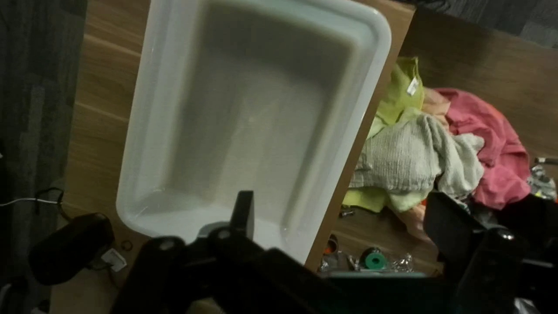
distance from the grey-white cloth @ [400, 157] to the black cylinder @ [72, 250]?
About 30.1 inches.
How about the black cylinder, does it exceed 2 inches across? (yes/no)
Yes.
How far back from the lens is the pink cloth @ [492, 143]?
About 26.3 inches.
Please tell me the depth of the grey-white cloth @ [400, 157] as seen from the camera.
About 25.7 inches.
